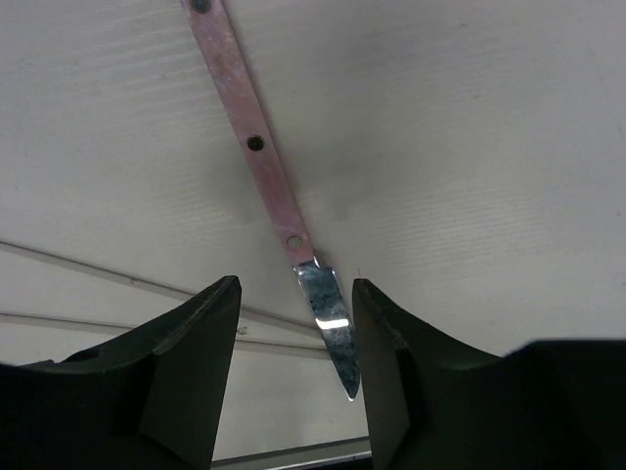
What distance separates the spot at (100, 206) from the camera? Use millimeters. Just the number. 157
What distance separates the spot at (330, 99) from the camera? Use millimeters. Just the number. 141
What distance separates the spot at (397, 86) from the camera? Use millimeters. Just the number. 140
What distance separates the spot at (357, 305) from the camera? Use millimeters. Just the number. 131
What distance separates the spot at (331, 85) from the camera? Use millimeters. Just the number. 138
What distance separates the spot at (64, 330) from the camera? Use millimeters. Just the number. 196
